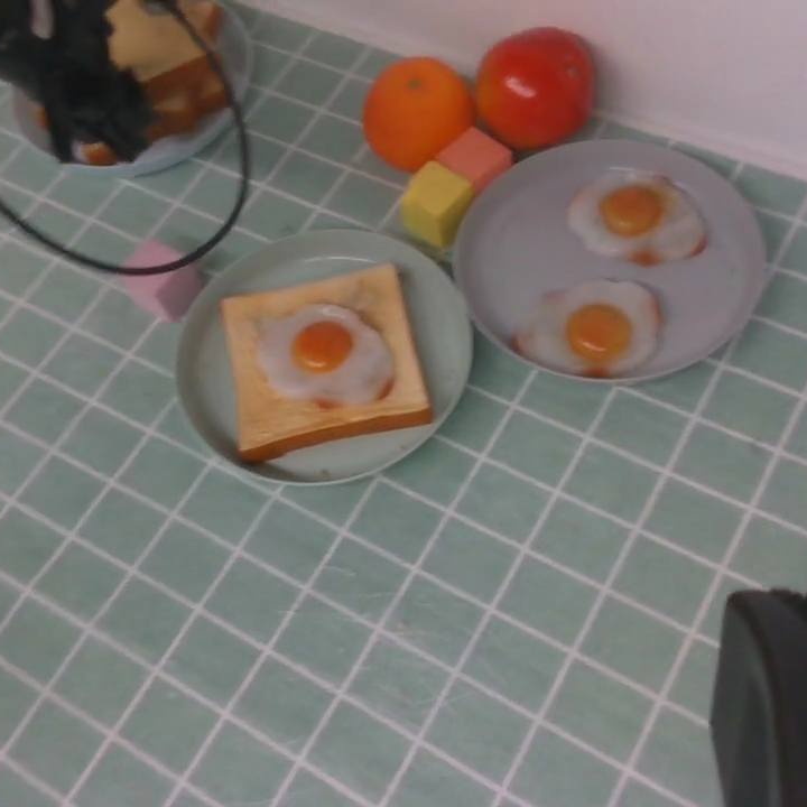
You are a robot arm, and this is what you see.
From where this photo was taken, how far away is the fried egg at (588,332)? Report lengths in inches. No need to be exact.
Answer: Close to 25 in.
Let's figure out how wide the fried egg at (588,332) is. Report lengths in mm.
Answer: It's about 84 mm across.
